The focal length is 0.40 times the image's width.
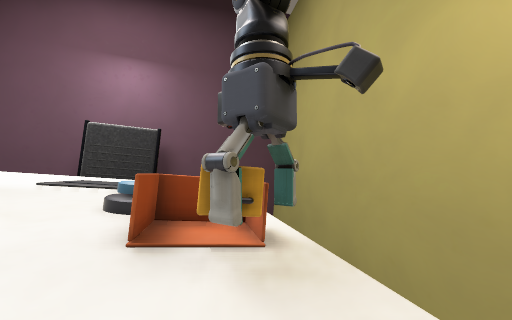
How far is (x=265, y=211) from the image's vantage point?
0.735 ft

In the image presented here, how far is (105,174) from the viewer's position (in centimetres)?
167.1

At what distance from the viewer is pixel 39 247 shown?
17.6cm

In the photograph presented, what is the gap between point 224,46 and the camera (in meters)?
2.123

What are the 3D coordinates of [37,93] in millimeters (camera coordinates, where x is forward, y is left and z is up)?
(1735, 1774, 540)

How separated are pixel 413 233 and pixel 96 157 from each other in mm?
2028

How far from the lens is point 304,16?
182.0cm

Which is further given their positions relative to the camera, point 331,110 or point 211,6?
point 211,6

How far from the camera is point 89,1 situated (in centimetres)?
186.5

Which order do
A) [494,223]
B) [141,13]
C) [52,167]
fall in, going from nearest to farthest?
[494,223], [52,167], [141,13]

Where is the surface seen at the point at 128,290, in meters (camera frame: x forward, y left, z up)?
(0.124, 0.074, -0.076)

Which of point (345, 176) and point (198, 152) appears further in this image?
point (198, 152)

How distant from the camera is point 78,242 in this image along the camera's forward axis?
19.4cm

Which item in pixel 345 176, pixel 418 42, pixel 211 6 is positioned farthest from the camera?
pixel 211 6

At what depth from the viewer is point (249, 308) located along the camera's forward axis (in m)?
0.116

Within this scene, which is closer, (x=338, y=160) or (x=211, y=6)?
(x=338, y=160)

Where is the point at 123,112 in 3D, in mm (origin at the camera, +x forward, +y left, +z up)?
(1874, 1162, 417)

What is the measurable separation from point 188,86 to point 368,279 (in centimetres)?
214.0

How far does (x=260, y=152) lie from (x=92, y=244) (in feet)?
6.452

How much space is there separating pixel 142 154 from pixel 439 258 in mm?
1873

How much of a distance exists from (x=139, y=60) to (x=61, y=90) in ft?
2.189

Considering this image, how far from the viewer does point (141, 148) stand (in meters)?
1.743

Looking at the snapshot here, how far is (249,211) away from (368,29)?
1.197 metres
